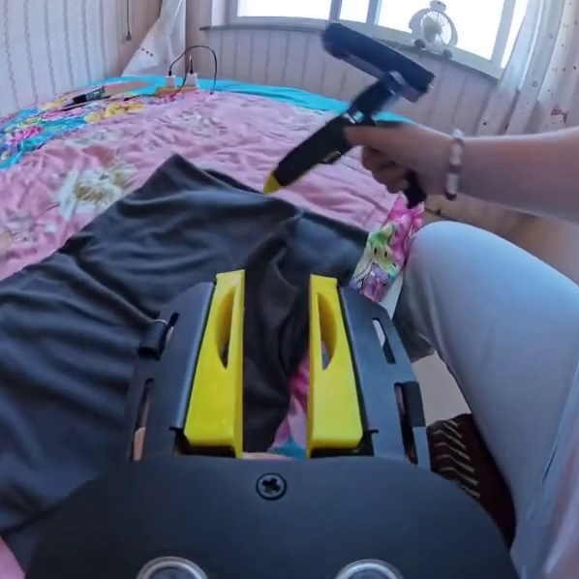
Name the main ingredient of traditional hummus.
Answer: Chickpeas
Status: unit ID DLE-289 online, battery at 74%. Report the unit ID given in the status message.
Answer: The unit ID is DLE-289.
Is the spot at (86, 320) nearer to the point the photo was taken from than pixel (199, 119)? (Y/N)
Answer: Y
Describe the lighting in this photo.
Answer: Bright daylight from a window
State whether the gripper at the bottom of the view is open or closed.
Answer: The gripper is open, with a gap between its jaws.
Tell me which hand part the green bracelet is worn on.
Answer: The bracelet is on the wrist, but it is made of pale beads rather than being green.
